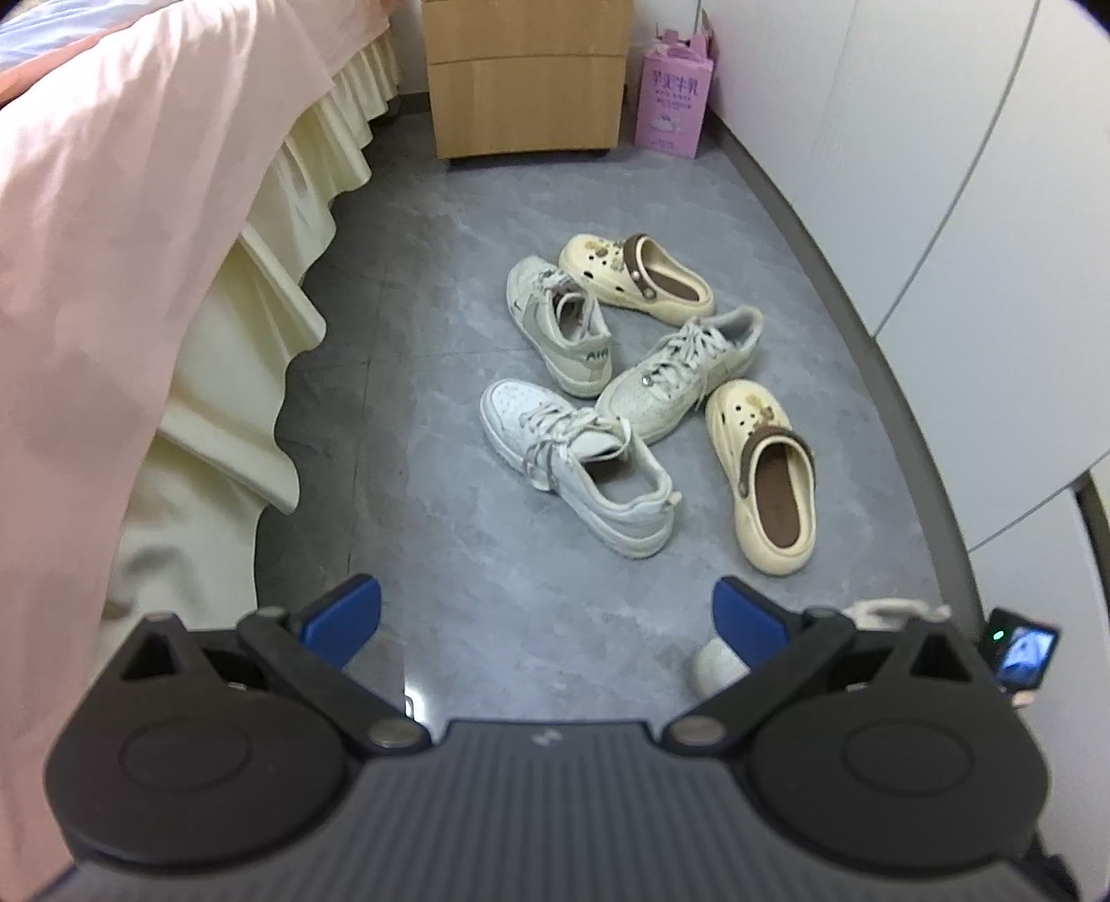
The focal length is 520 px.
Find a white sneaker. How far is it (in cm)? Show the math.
Pixel: (553, 311)
Endpoints: (533, 346), (596, 302)
Span in pixels = √((596 − 533)² + (346 − 302)²) = 77 px
True span ≈ 10.4 cm
Distance = focal length × true span / span in pixels = 520 × 10.4 / 77 = 70.2 cm
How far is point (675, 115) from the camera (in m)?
0.984
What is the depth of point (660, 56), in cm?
87.6
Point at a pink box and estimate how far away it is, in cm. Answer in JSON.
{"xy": [676, 80], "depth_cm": 90.5}
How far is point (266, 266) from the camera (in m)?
0.428
